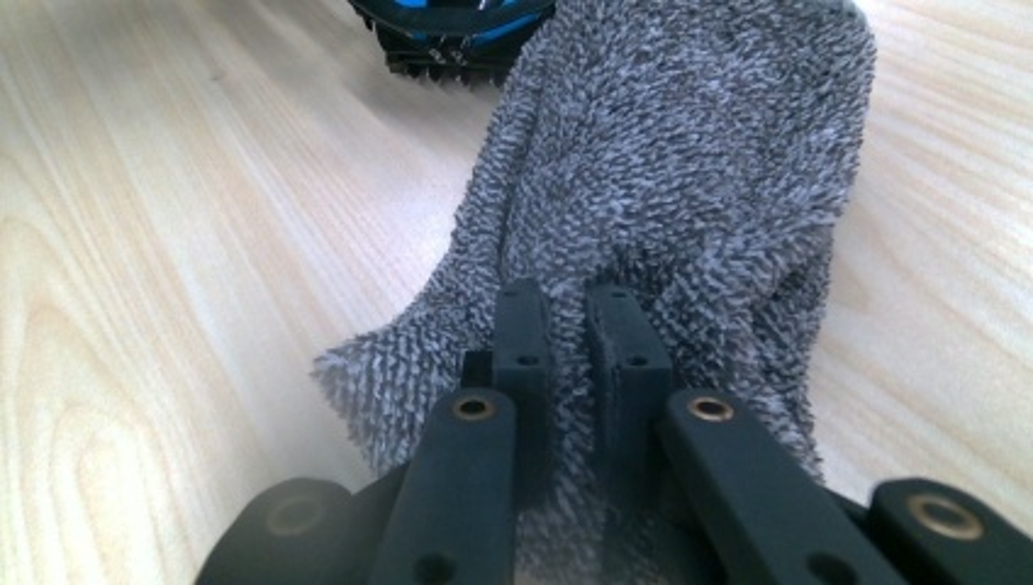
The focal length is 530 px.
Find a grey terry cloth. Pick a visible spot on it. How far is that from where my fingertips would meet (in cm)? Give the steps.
Where the fingertips would meet: at (557, 322), depth ≈ 11.2 cm
Grey terry cloth: at (666, 169), depth ≈ 9.1 cm
Forward = object depth - fingertip depth = 9.1 - 11.2 = -2.1 cm
Right of the fingertips ≈ 1.7 cm
Down from the fingertips ≈ -2.8 cm
Straight-line distance = sqrt(forward^2 + right^2 + down^2) = sqrt((-2.1)^2 + 1.7^2 + (-2.8)^2) = 3.9 cm
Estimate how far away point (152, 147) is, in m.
0.182
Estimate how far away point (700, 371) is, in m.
0.079
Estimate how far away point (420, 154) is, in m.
0.167
